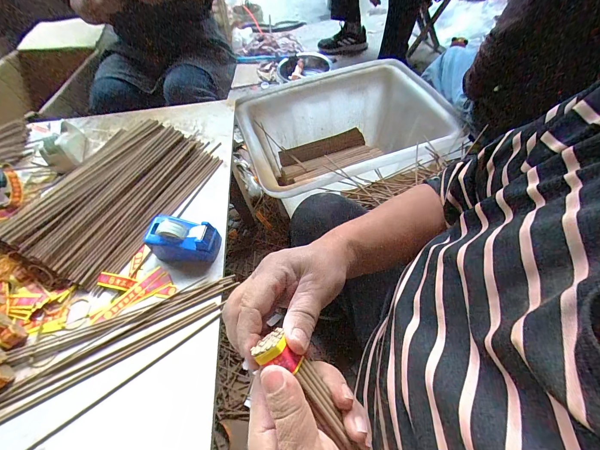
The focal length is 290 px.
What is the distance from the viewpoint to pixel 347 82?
96.1 cm

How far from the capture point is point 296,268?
215mm

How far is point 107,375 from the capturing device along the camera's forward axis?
37.1cm

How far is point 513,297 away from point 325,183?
55.5 cm

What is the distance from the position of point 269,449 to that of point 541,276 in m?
0.178

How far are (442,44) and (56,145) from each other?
1.837 meters

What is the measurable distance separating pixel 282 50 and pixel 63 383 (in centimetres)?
177.1

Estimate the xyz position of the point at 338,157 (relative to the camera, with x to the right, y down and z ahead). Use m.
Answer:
(0.132, -0.232, 0.983)

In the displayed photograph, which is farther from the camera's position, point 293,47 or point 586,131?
point 293,47

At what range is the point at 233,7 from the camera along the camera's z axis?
6.671 ft

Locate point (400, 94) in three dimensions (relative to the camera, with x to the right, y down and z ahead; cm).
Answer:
(33.6, -43.7, 96.1)

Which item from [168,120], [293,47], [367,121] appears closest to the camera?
[168,120]

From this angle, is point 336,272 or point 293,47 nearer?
point 336,272

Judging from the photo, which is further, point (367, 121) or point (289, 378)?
point (367, 121)

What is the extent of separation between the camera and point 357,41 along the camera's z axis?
5.190ft

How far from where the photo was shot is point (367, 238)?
0.898 ft

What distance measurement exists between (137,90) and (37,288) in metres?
0.598

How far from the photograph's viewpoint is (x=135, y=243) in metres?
0.487

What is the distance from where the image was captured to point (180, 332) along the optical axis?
0.395 metres

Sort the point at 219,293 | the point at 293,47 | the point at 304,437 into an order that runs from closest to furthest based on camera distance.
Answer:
the point at 304,437, the point at 219,293, the point at 293,47

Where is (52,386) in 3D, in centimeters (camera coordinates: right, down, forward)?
(-31.4, 20.5, 36.4)

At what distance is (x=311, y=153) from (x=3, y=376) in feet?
2.935

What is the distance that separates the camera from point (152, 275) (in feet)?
1.465
